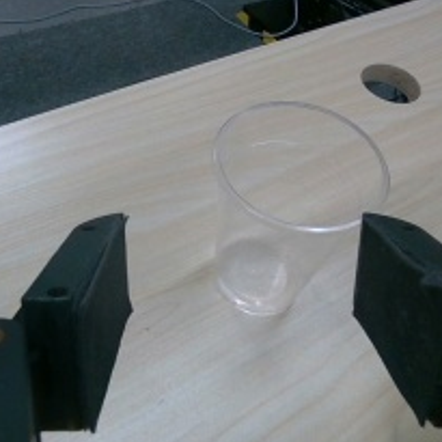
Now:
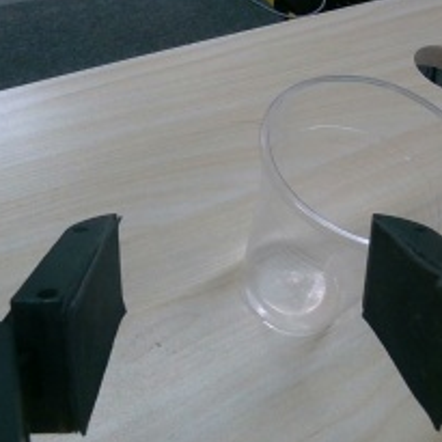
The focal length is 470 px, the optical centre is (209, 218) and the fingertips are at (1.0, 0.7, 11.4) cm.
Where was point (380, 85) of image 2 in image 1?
[311, 108]
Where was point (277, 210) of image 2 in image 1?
[237, 216]
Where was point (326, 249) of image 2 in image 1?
[286, 243]
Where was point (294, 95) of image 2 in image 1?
[240, 119]
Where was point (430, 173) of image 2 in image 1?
[356, 183]
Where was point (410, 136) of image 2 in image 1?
[341, 150]
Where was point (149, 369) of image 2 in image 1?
[140, 349]
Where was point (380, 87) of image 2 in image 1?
[311, 110]
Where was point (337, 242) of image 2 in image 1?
[295, 238]
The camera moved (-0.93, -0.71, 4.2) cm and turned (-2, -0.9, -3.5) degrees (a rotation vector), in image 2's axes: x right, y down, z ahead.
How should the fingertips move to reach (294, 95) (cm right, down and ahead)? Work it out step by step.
Match in image 1: (240, 119)
Lens distortion: small
Without the rotation = (240, 119) rotated by (2, 0.9, 3.5) degrees = (254, 104)
Parallax in x = 254 − 294 = -40 px
Pixels from centre = 254 − 209 = 45 px
Depth = (focal length × move right − pixels from centre × move ahead) ÷ parallax = (470 × (-0.93) − 45 × 4.2) ÷ (-40) = (-437.1 − 189) ÷ (-40) = -626.1 ÷ (-40) = 15.7 cm
Right of the camera = (x − centre x) × depth ÷ focal length = (294 − 209) × 15.7 ÷ 470 = 2.8 cm
Down from the camera = (y − centre y) × depth ÷ focal length = (95 − 218) × 15.7 ÷ 470 = -4.1 cm
Offset = (right, down, depth) − fingertips = (2.8, -4.1, 15.7) − (1.0, 0.7, 11.4) = (1.8, -4.8, 4.3) cm
Between the fingers? no
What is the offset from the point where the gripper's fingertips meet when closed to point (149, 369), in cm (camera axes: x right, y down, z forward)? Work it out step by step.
Match in image 1: (140, 349)
Lens distortion: small
Without the rotation = (140, 349) rotated by (2, 0.9, 3.5) degrees = (141, 327)
Parallax in y = 327 − 369 = -42 px
Pixels from centre = 327 − 218 = 109 px
Depth = (focal length × move down − pixels from centre × move ahead) ÷ parallax = (470 × (-0.71) − 109 × 4.2) ÷ (-42) = (-333.7 − 457.8) ÷ (-42) = -791.5 ÷ (-42) = 18.8 cm
Right of the camera = (x − centre x) × depth ÷ focal length = (149 − 209) × 18.8 ÷ 470 = -2.4 cm
Down from the camera = (y − centre y) × depth ÷ focal length = (369 − 218) × 18.8 ÷ 470 = 6.0 cm
Offset = (right, down, depth) − fingertips = (-2.4, 6.0, 18.8) − (1.0, 0.7, 11.4) = (-3.4, 5.3, 7.4) cm
Between the fingers? no
